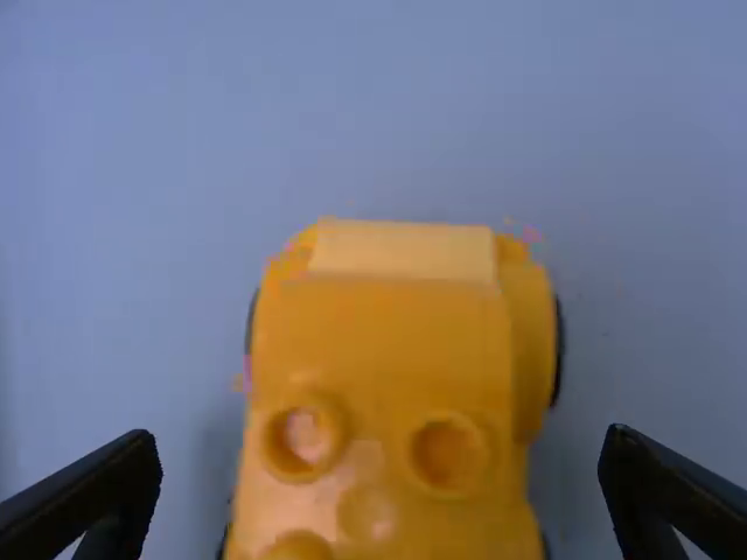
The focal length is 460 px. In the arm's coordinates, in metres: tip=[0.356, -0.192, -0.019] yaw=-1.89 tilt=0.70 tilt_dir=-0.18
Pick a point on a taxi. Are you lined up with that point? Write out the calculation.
Taxi: pixel (391, 386)
Going straight down, the gripper lands at: (378, 453)
Error right in the picture: about 0.005 m
Error up in the picture: about 0.013 m
Picture right, in the arm's axes = (cos(yaw), sin(yaw)) = (cos(-1.89), sin(-1.89)) = (-0.314, -0.949)
Picture up, in the arm's axes = (-sin(yaw), cos(yaw)) = (0.949, -0.314)
Move = error right * picture right + error up * picture up = 0.005 * (-0.314, -0.949) + 0.013 * (0.949, -0.314) = (0.011, -0.009) m
Goal = tip + move = (0.356, -0.192) + (0.011, -0.009) = (0.367, -0.201) m
Length of the move = sqrt(0.011^2 + (-0.009)^2) = 0.014 m
Lined up (within 0.02 m)? 0.014 < 0.02, so yes
